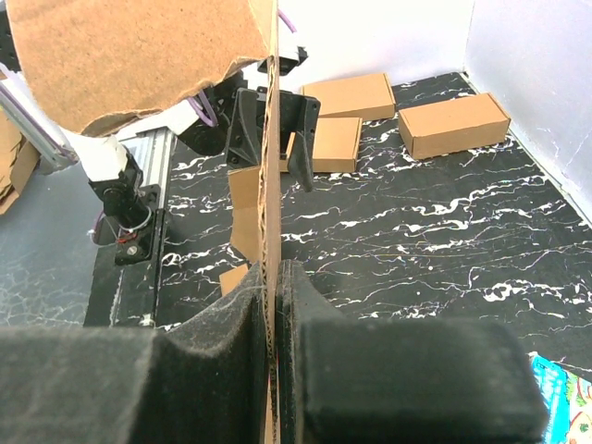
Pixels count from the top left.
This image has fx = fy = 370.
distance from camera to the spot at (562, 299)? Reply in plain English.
The distance from the camera to the spot at (562, 299) is 49.7 centimeters.
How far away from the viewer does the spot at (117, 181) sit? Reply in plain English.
The distance from the camera to the spot at (117, 181) is 60.7 centimeters.
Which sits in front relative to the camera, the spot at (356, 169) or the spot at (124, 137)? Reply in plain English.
Between the spot at (356, 169) and the spot at (124, 137), the one more in the foreground is the spot at (356, 169).
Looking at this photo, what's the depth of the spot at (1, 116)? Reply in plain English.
In this image, the depth of the spot at (1, 116) is roughly 82.6 centimeters.
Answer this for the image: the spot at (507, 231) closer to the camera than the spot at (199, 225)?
Yes.
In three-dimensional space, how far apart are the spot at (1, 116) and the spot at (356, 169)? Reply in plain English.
distance from the spot at (1, 116) to the spot at (356, 169) is roughly 81.5 centimeters
